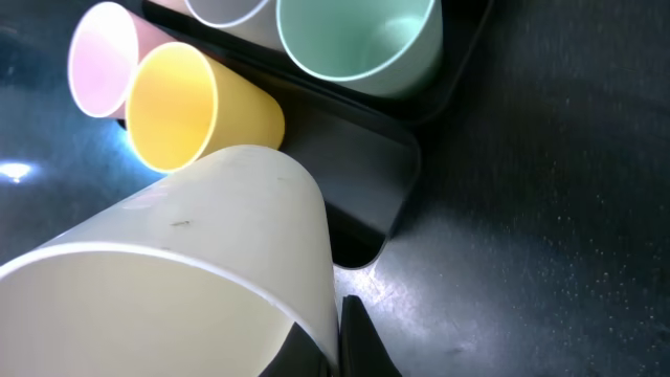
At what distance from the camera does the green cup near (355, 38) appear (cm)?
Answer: 21
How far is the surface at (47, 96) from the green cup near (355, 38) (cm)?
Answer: 39
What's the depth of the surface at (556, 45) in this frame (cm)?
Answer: 19
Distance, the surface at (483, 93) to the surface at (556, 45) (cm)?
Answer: 4
